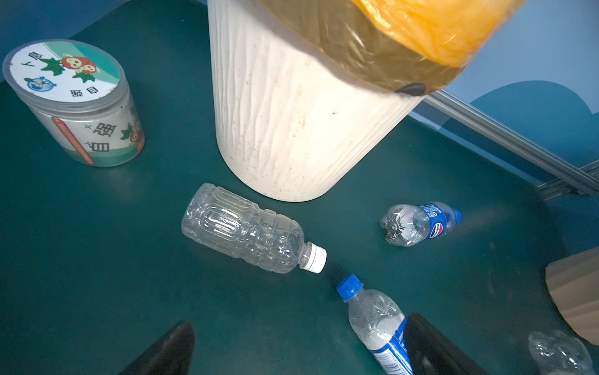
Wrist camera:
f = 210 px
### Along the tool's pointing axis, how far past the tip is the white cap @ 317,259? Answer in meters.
Close to 0.125m.

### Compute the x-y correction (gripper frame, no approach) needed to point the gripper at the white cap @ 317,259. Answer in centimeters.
The gripper should go 2.5cm to the right and 7.6cm down.

